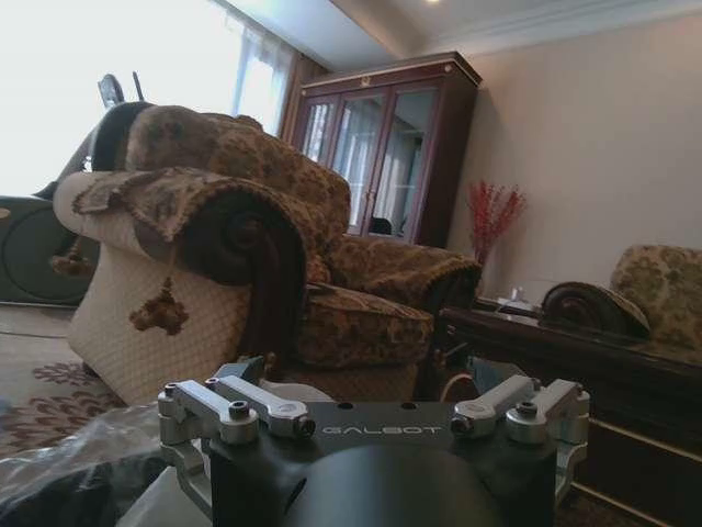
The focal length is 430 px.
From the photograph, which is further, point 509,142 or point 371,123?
point 371,123

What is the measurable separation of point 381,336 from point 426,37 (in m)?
3.14

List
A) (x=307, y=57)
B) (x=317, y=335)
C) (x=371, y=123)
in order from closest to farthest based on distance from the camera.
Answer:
(x=317, y=335)
(x=371, y=123)
(x=307, y=57)

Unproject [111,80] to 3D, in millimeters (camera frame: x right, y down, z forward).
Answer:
(-1198, -944, 2164)

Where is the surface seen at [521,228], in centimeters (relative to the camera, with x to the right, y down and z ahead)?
(114.0, -24.4, 279.6)

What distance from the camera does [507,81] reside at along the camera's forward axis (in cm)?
301.0

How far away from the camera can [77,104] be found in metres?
2.75

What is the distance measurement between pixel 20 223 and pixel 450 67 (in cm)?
259.8

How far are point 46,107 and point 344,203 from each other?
6.853 feet

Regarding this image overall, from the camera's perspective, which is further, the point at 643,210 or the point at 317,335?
the point at 643,210

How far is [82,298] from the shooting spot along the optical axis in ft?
6.91

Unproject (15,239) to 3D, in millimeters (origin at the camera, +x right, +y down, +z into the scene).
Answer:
(-1513, -121, 1943)

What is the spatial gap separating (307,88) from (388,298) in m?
2.84

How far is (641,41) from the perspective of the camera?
2495 mm

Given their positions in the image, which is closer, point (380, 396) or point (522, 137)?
point (380, 396)

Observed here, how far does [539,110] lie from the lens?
9.298ft

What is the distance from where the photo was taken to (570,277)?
253.4cm

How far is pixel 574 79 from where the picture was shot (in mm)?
2713

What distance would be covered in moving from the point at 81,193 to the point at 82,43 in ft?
7.27

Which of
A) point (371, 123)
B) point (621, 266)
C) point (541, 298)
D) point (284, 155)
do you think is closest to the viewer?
point (284, 155)

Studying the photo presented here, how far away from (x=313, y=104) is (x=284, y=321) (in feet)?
10.39

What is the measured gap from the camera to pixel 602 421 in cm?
56.6

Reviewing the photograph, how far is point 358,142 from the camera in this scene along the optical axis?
3.36m
